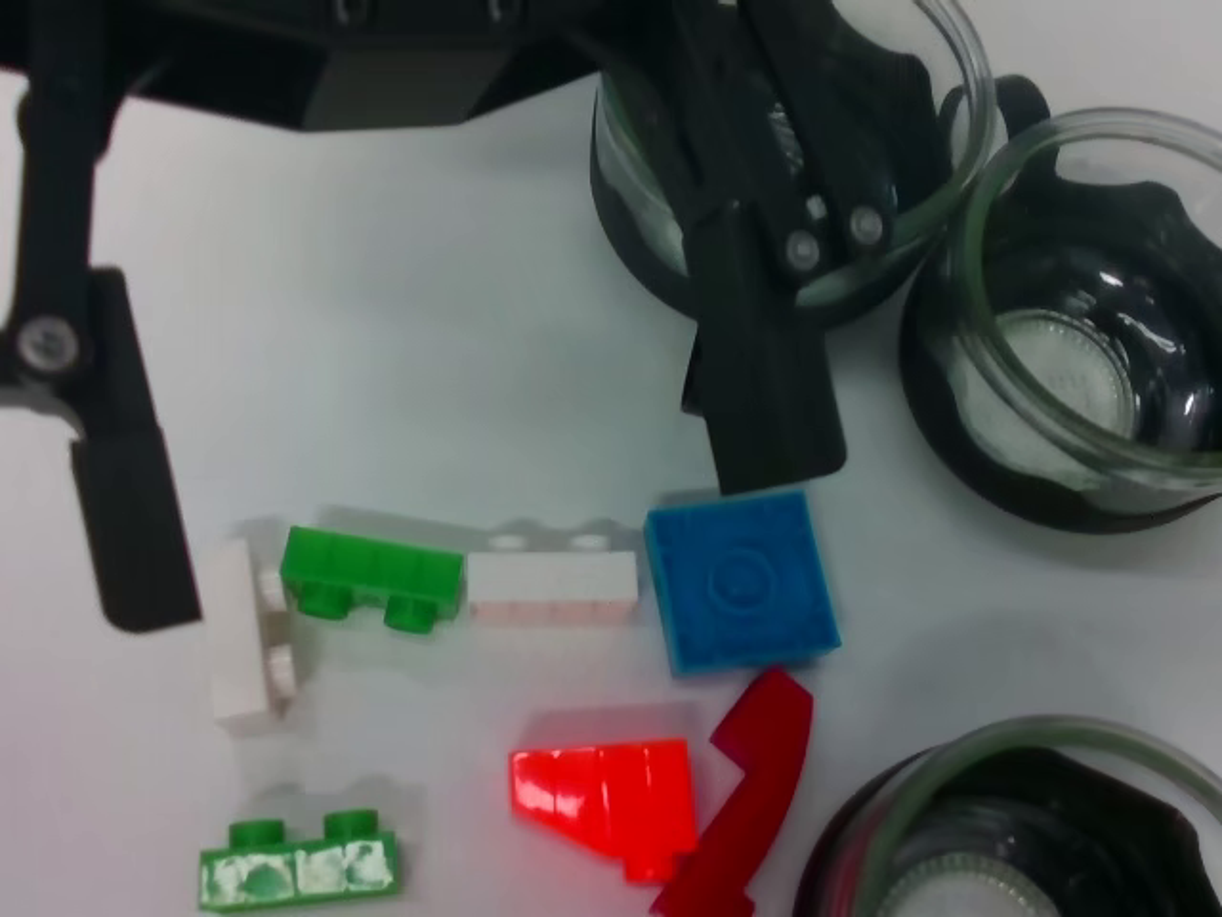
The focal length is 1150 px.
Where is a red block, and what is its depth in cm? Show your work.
Pixel: (621, 801)
Endpoints: (540, 821), (694, 809)
Size in the image = sqrt((694 - 540)**2 + (821 - 809)**2) = 154 px
Real size ~ 2.7 cm
Depth = focal length * real size / size in the image = 1150 * 2.7 / 154 = 20.2 cm
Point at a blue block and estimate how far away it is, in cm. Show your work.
Pixel: (739, 587)
Endpoints: (658, 598), (821, 570)
Size in the image = sqrt((821 - 658)**2 + (598 - 570)**2) = 165 px
Real size ~ 3.3 cm
Depth = focal length * real size / size in the image = 1150 * 3.3 / 165 = 23.0 cm
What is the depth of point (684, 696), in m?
0.221
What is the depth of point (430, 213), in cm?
25.4
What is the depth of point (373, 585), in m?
0.209
